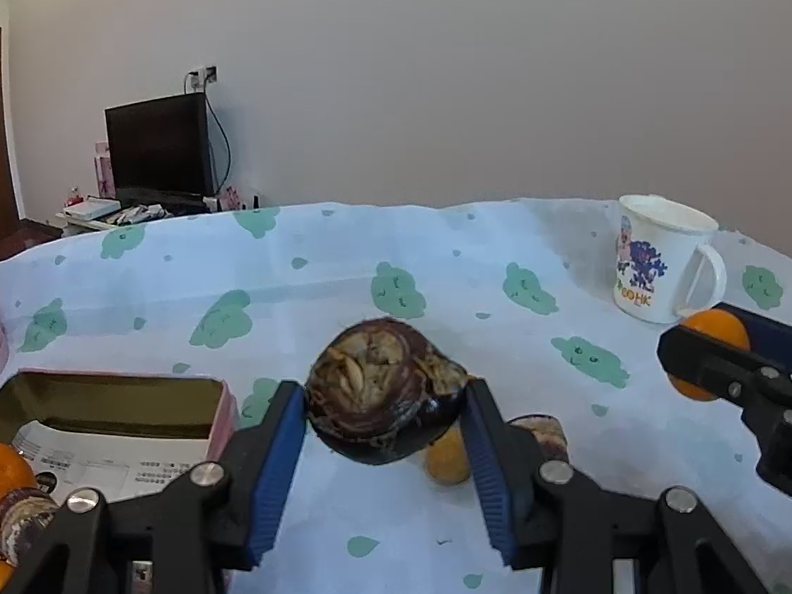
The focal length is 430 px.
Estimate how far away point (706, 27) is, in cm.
81.7
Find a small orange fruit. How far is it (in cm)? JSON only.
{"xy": [714, 322], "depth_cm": 13.3}
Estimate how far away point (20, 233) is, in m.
2.810
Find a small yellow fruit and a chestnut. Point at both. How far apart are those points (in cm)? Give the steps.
Small yellow fruit: pixel (447, 463), depth ≈ 18.9 cm
Chestnut: pixel (380, 389), depth ≈ 10.6 cm
Offset in the image plane ≈ 6.6 cm
Depth offset = 18.9 - 10.6 = 8.3 cm
Distance = √(offset in the image plane² + depth offset²) = √(6.6² + 8.3²) = 10.6 cm
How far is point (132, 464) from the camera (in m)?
0.189
